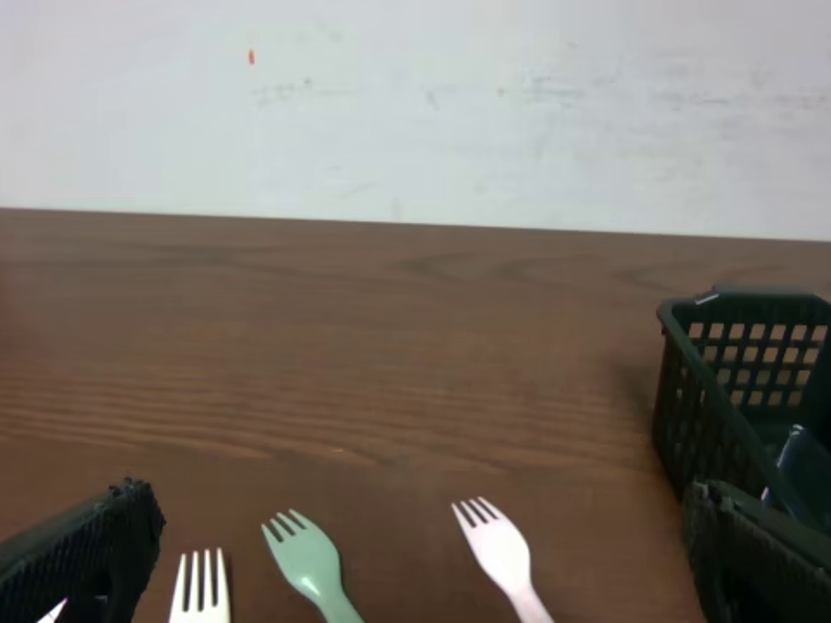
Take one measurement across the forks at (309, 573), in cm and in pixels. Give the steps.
True size ≈ 2.4 cm
Endpoints: (290, 584), (338, 557)
Apparent size = √((338 − 290)² + (584 − 557)²) = 55 px
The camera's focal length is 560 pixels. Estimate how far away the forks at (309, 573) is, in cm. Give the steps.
Distance from the camera = focal length × true size ÷ apparent size = 560 × 2.4 ÷ 55 = 24.4 cm
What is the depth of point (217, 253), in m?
0.550
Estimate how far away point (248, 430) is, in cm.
34.3
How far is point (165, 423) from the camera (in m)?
0.347
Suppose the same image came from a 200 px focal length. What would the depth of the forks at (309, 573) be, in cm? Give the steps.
Distance from the camera = focal length × true size ÷ apparent size = 200 × 2.4 ÷ 55 = 8.7 cm
